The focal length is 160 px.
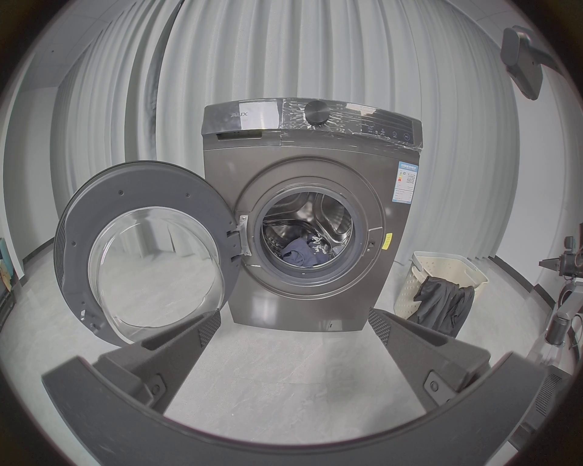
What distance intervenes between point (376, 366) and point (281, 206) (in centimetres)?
80.7

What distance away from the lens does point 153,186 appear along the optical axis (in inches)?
8.98

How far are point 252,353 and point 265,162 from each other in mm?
704

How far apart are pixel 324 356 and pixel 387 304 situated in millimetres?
498

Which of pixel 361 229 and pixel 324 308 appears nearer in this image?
pixel 361 229

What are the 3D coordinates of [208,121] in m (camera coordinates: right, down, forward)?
(-0.214, -0.288, 0.329)

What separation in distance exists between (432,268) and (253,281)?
89.6 cm

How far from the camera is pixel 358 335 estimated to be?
622 mm

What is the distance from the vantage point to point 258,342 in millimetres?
589

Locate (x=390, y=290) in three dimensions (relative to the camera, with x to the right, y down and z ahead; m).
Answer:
(0.641, 0.380, 0.886)

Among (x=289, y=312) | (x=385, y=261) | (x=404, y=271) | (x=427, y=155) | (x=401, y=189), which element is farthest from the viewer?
(x=404, y=271)

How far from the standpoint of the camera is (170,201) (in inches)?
10.37

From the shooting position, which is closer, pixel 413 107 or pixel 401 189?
pixel 401 189

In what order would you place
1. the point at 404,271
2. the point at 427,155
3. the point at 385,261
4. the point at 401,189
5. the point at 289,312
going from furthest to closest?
the point at 404,271, the point at 427,155, the point at 289,312, the point at 385,261, the point at 401,189

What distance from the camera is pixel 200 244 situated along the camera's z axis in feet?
1.106

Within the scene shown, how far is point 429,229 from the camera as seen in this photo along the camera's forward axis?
3.337ft

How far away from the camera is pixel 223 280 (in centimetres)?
31.5

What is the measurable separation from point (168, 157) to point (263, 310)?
3.659 ft

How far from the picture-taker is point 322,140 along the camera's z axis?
343 millimetres

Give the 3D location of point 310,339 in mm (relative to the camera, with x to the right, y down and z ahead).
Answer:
(86, 478, 618)

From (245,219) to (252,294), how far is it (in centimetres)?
29.3

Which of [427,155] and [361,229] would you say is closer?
[361,229]

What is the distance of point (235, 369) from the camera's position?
46.7cm
